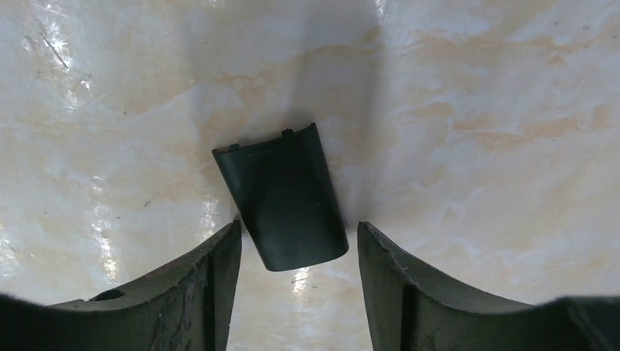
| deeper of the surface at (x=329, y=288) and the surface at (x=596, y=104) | the surface at (x=329, y=288) |
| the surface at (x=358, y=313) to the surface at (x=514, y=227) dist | 9.4 cm |
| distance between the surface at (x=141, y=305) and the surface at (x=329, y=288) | 12.8 cm |
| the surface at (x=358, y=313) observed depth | 19.3 cm |
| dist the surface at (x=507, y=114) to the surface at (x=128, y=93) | 13.4 cm |
